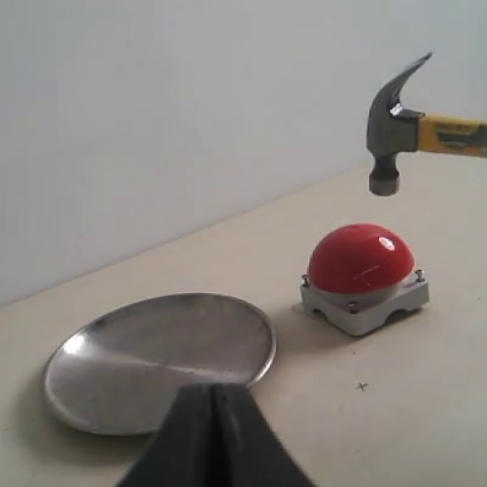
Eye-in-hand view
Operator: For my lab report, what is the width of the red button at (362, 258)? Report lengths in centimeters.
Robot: around 8.6 centimeters
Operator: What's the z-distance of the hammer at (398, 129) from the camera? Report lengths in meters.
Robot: around 0.395 meters
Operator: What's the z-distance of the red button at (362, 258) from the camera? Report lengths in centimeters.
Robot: around 50.5 centimeters
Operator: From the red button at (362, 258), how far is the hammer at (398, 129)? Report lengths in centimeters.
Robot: around 13.7 centimeters
